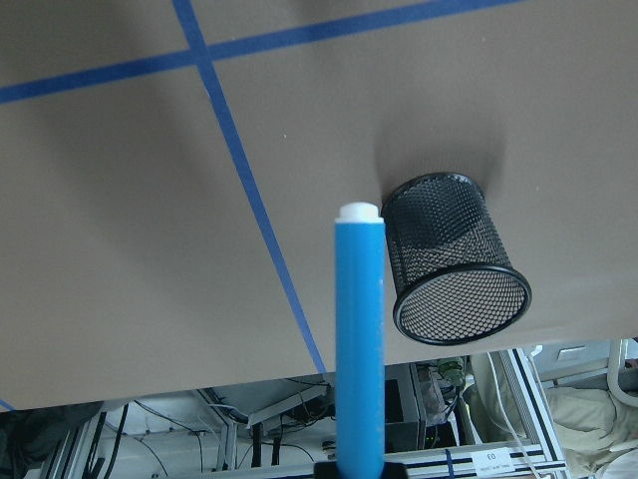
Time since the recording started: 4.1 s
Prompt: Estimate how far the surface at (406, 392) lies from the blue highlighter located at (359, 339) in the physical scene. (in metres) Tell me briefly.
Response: They're about 1.549 m apart.

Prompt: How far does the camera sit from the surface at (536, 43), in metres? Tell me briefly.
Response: Its depth is about 0.276 m.

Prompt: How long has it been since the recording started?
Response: It has been 4.1 s since the recording started.

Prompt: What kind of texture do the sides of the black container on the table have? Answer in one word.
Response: Mesh

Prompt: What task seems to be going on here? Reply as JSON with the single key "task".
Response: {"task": "putting a blue marker-like object into a black cup"}

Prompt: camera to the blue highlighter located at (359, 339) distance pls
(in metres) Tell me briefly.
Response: It's 0.120 m away.

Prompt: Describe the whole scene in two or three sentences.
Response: A blue stick-shaped object with a white tip is in the foreground, above a pale tabletop marked with blue lines. A black cup lies on its side on the table. Beyond the table's edge there are metal frames, cables and other equipment.

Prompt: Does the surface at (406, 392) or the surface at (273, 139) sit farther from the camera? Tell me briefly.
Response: That's the surface at (406, 392).

